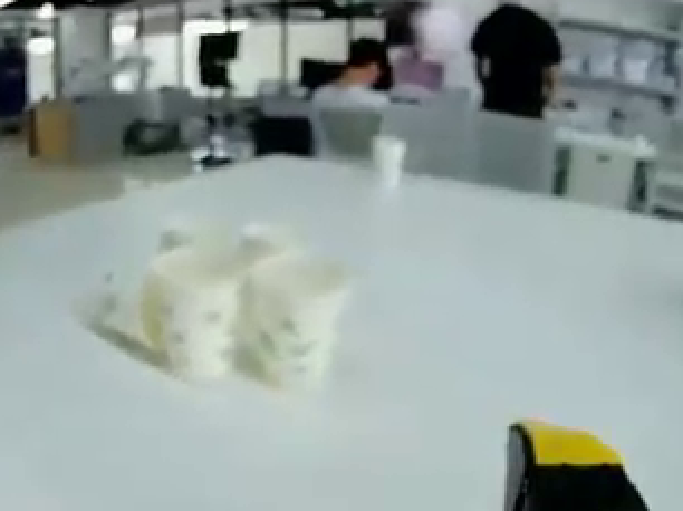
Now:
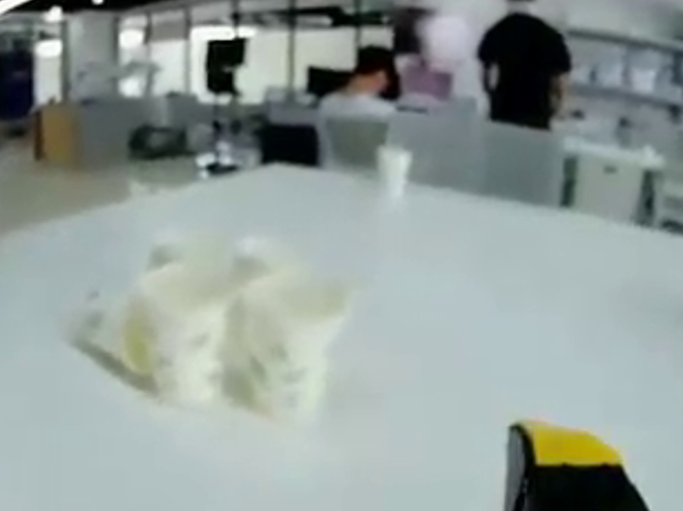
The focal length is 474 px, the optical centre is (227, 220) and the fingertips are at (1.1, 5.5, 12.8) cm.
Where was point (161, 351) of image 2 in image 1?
[176, 328]
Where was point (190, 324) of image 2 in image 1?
[204, 301]
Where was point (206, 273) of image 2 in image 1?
[215, 254]
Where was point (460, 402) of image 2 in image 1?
[459, 379]
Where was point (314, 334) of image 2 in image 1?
[321, 307]
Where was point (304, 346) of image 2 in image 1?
[312, 320]
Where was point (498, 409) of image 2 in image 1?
[495, 387]
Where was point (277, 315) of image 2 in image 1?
[285, 293]
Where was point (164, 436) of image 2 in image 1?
[174, 415]
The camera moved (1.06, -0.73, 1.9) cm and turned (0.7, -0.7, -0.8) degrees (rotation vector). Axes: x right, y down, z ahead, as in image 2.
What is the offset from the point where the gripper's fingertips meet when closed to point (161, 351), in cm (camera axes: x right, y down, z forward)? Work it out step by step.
In image 1: (176, 328)
Lens distortion: small
Corrected for the turn = (176, 328) rotated by (-0.7, 0.7, 0.8) degrees = (180, 333)
Shift in x = 180 - 161 = 19 px
Pixels from centre = 180 - 227 = -47 px
Depth = (focal length * move right - pixels from centre * move ahead) / shift = (474 * 1.06 - (-47) * 1.9) / 19 = (502.44 - (-89.3)) / 19 = 591.74 / 19 = 31.1 cm
Right of the camera: about -4.4 cm
Down from the camera: about 8.9 cm
Offset = (right, down, depth) - fingertips = (-4.4, 8.9, 31.1) - (1.1, 5.5, 12.8) = (-5.5, 3.4, 18.3) cm
Would the fingertips close on that exact spot? no
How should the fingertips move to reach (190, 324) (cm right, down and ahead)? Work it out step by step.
In image 1: (204, 301)
Lens distortion: small
Corrected for the turn = (204, 301) rotated by (-0.7, 0.7, 0.8) degrees = (209, 307)
Shift in x = 209 - 190 = 19 px
Pixels from centre = 209 - 227 = -18 px
Depth = (focal length * move right - pixels from centre * move ahead) / shift = (474 * 1.06 - (-18) * 1.9) / 19 = (502.44 - (-34.2)) / 19 = 536.64 / 19 = 28.2 cm
Right of the camera = (x - centre x) * depth / focal length = (190 - 227) * 28.2 / 474 = -2.2 cm
Down from the camera = (y - centre y) * depth / focal length = (324 - 220) * 28.2 / 474 = 6.2 cm
Offset = (right, down, depth) - fingertips = (-2.2, 6.2, 28.2) - (1.1, 5.5, 12.8) = (-3.3, 0.7, 15.4) cm
Would the fingertips close on that exact spot? no
